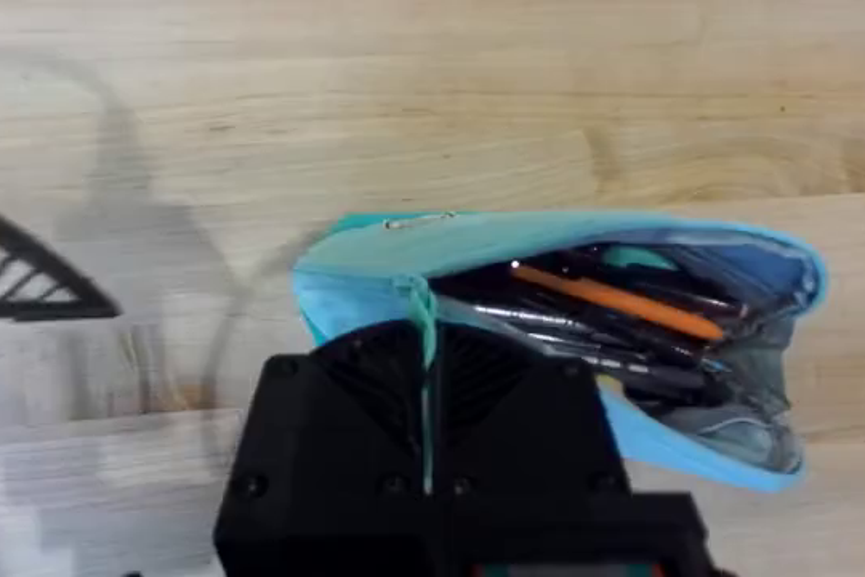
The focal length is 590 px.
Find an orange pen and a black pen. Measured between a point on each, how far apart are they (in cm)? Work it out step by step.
Orange pen: at (617, 302), depth ≈ 26.7 cm
Black pen: at (575, 327), depth ≈ 26.9 cm
Offset in the image plane ≈ 2.2 cm
Depth offset = 26.9 − 26.7 = 0.2 cm
Distance = √(offset in the image plane² + depth offset²) = √(2.2² + 0.2²) = 2.2 cm
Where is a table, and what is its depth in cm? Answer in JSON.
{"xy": [382, 111], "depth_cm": 31.6}
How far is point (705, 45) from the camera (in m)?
0.33
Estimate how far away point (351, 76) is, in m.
0.32
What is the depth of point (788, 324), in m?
0.27
